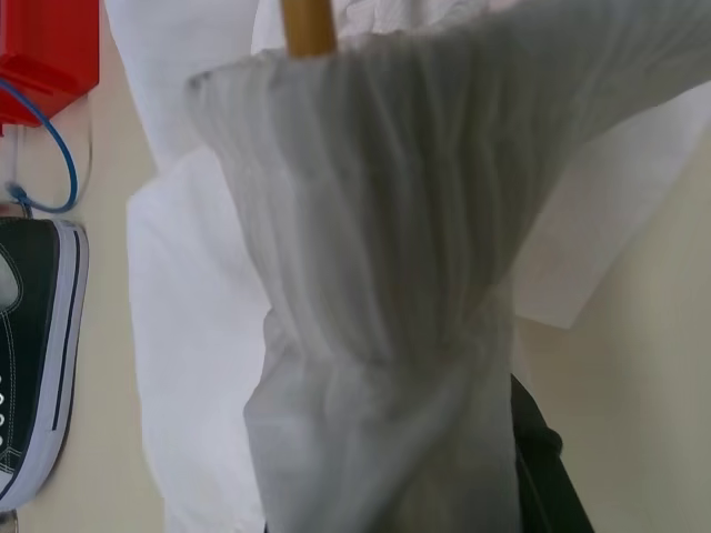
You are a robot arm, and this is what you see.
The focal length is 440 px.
### Could you estimate how far point <392, 494> is from the camera? (Unit: inches)
Approximately 2.4 inches.

### From the viewpoint of this shot, is point <378, 34> under 1.3 inches away?
no

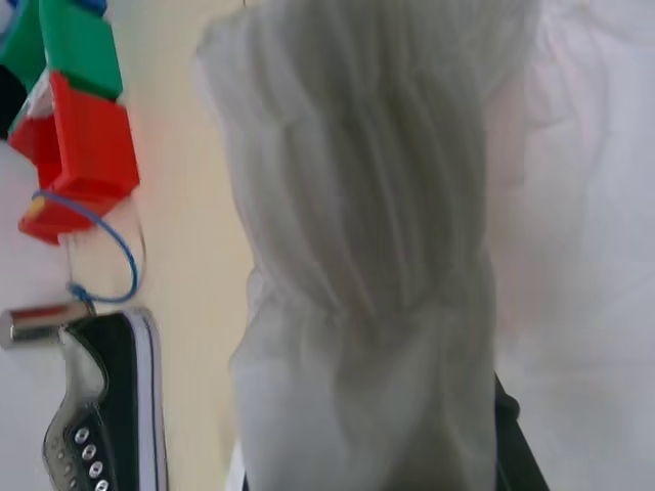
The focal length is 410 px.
### Could you estimate how far the bunched cloth located at <367, 256> is from the camera? (Unit: inches)
Approximately 3.2 inches.

### From the viewpoint of this shot, is point <41, 318> under 10 inches away?
no

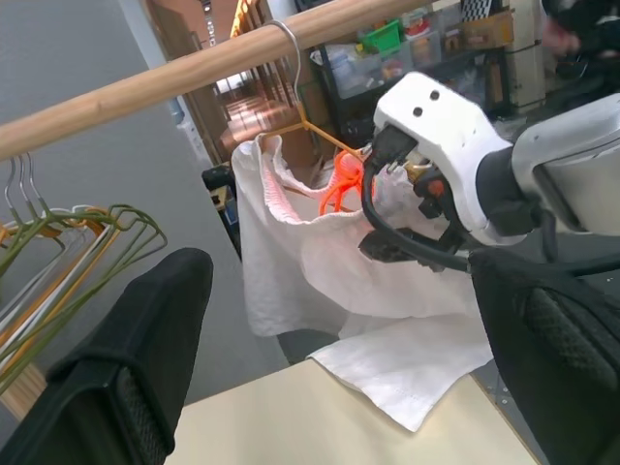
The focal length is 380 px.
### Could you estimate how far point <261, 418> is from the camera? (Unit: inches)
Approximately 14.7 inches.

### From the viewpoint of this shot, is the shorts located at <320, 252> under 9.6 inches away?
no

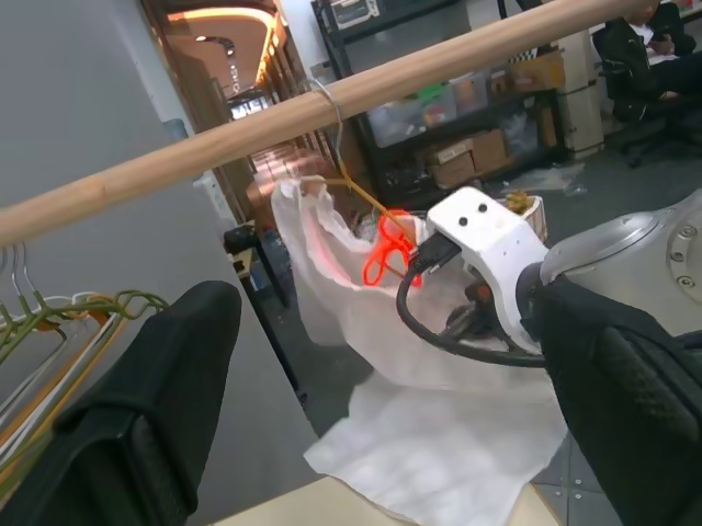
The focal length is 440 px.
### Could you estimate how far point <508, 487> is from the camera? (Unit: inches)
Approximately 13.0 inches.

### From the viewpoint of this shot, is point <386, 92> under 20 inches away?
yes

